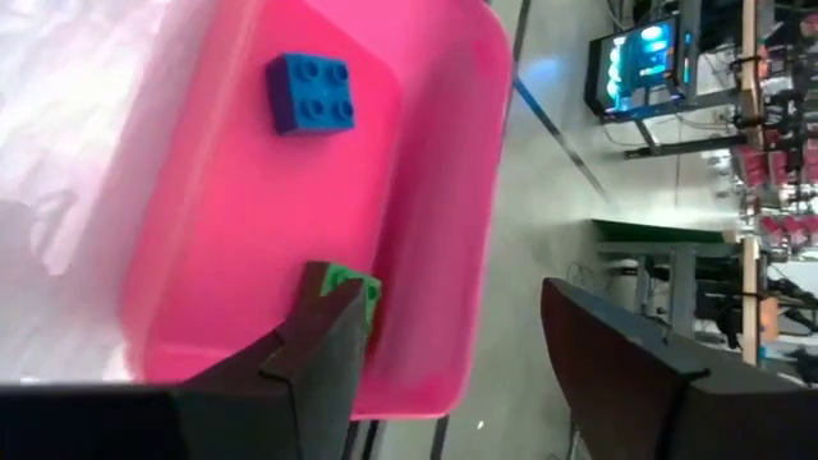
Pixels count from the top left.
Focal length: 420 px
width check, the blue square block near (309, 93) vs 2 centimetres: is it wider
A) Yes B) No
A)
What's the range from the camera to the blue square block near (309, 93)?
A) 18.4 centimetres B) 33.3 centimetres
A)
